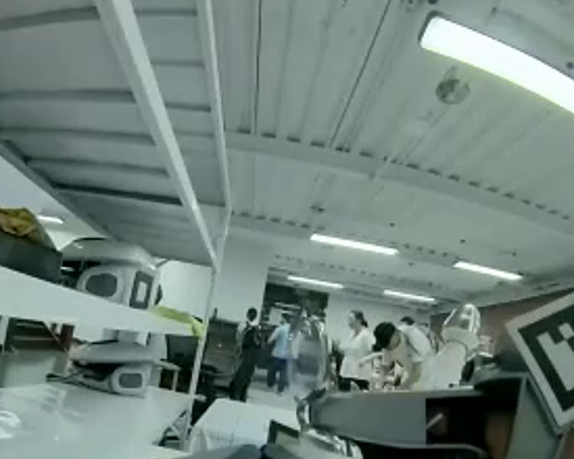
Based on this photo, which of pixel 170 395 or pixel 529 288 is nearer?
pixel 170 395

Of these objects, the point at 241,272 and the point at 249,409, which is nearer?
the point at 249,409

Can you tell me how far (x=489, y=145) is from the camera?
2549 mm

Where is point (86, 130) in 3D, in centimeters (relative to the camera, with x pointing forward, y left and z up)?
(70.9, 49.8, 26.9)

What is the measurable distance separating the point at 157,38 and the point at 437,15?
125.2 cm

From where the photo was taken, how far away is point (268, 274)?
4.393 meters

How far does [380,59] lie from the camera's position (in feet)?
6.649

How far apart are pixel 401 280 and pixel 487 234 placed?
4.354 ft

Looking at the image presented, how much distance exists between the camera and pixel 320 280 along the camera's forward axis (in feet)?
14.241

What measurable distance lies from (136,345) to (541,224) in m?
4.063

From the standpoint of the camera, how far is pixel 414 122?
250.8 centimetres

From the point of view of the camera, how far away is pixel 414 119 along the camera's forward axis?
248.4 centimetres

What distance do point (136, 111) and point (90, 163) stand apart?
1.229 feet

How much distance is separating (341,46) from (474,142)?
143.8 centimetres

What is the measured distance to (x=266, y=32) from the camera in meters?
1.950

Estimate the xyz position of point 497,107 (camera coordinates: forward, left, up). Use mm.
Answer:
(2165, -1581, 958)

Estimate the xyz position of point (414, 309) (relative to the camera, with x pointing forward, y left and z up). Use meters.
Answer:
(4.511, -1.936, -1.162)

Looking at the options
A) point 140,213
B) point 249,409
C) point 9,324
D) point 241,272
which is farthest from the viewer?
point 241,272

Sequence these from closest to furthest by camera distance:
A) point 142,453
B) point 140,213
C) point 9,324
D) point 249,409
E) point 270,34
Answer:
point 142,453 < point 140,213 < point 249,409 < point 270,34 < point 9,324

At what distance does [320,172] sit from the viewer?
10.952ft

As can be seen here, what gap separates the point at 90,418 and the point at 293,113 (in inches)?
100.01

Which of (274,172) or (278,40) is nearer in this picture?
(278,40)

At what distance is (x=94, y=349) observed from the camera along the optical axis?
127.0 centimetres
